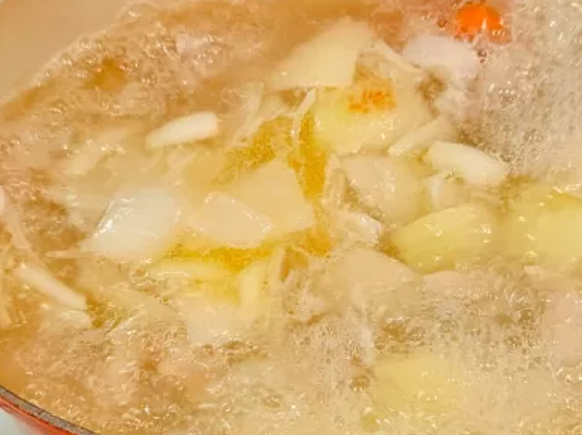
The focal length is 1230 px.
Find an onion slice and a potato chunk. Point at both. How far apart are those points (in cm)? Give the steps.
Onion slice: pixel (138, 224), depth ≈ 48.3 cm
Potato chunk: pixel (552, 227), depth ≈ 47.6 cm
Difference in the image plane ≈ 16.2 cm
Depth difference = 48.3 - 47.6 = 0.7 cm
Straight-line distance = √(difference in the image plane² + depth difference²) = √(16.2² + 0.7²) = 16.2 cm
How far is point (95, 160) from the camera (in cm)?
51.0
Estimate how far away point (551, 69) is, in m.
0.525
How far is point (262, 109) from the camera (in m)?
0.526
